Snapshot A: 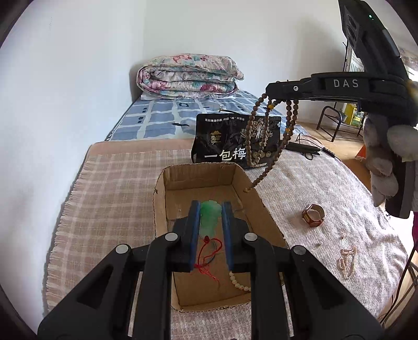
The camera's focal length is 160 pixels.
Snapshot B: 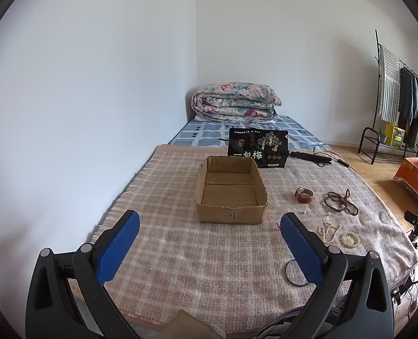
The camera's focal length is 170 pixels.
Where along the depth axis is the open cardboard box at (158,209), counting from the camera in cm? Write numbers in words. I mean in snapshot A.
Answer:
Twenty-six centimetres.
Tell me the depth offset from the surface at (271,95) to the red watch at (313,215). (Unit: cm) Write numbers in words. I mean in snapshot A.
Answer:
Sixteen centimetres.
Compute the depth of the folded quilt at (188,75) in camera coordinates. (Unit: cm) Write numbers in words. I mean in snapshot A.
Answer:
Ninety-six centimetres.
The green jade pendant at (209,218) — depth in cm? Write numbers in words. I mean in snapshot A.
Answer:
Eleven centimetres.
